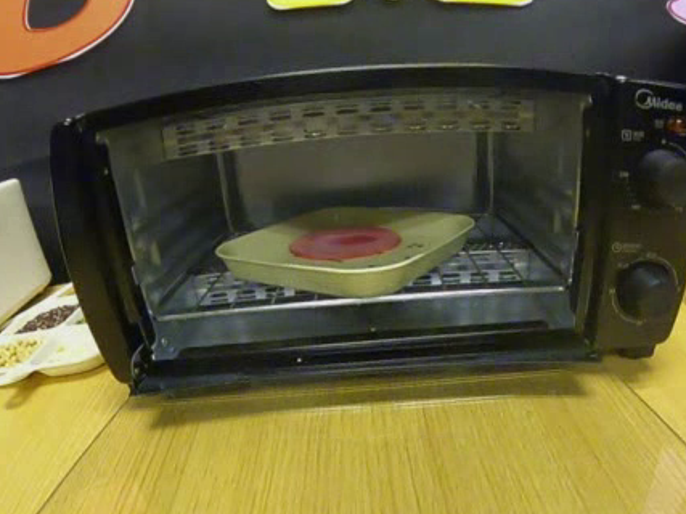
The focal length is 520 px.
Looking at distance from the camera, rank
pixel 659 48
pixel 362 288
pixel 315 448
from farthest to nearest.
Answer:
1. pixel 659 48
2. pixel 362 288
3. pixel 315 448

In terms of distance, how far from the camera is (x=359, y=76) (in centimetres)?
21.8

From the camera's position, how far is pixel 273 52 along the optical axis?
0.58 m

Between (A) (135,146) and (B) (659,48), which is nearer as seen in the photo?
(A) (135,146)

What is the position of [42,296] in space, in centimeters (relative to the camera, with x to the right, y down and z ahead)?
(-35.3, 2.8, 53.2)

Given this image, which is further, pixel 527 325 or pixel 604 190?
pixel 527 325

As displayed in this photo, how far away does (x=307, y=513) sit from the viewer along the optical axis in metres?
0.19

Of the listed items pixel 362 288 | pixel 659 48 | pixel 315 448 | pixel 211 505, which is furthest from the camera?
pixel 659 48

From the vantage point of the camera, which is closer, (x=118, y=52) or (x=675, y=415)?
(x=675, y=415)

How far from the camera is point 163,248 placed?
309 mm

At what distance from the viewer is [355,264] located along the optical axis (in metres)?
0.30

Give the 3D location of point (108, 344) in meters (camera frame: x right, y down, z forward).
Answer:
(-0.135, 0.048, 0.268)

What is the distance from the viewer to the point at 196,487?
0.701 ft

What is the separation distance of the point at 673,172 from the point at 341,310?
0.19 meters

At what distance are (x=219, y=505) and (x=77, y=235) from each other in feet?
0.56

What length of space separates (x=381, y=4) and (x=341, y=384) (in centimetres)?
52.6

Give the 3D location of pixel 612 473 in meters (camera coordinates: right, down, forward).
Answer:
(0.120, 0.103, 0.184)

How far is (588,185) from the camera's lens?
0.23 metres

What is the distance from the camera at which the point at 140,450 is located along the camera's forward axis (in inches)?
9.75

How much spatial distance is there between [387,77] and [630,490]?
9.08 inches

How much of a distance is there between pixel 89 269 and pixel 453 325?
201 mm

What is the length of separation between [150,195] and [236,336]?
0.363ft

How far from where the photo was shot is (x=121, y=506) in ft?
0.67
